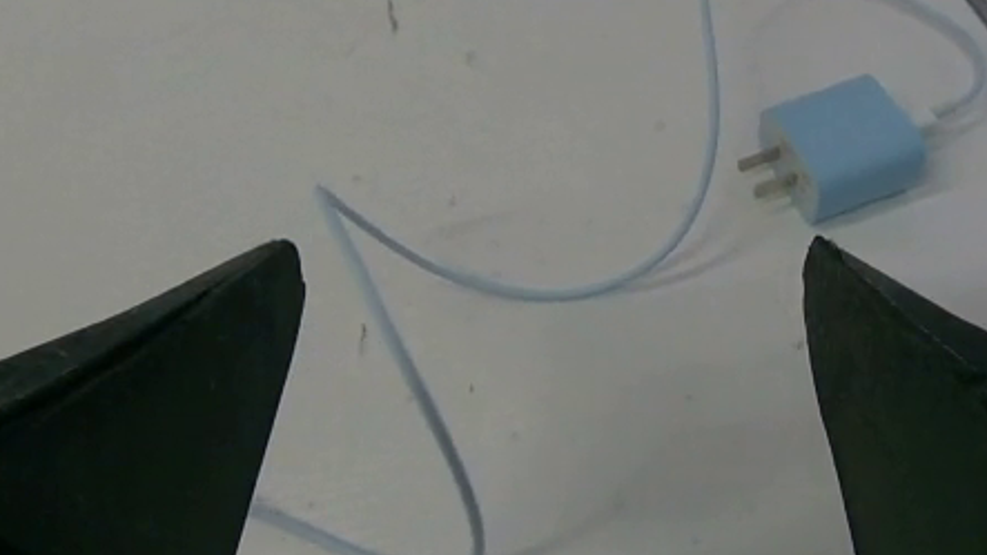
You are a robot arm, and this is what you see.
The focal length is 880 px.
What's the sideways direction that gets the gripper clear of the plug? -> left
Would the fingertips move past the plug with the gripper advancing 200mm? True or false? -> true
